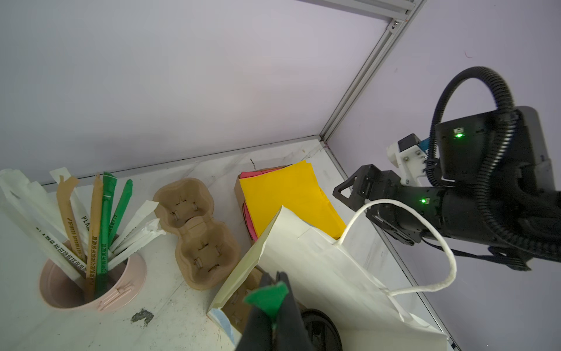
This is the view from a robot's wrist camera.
the paper bag located at (318, 258) depth value ... 24.9 centimeters
farther from camera (the green straw located at (266, 299) vs the takeout coffee located at (320, 323)) ... the takeout coffee
pixel (159, 332) distance from viewpoint ... 33.2 centimeters
viewer distance to pixel (177, 220) ... 41.6 centimeters
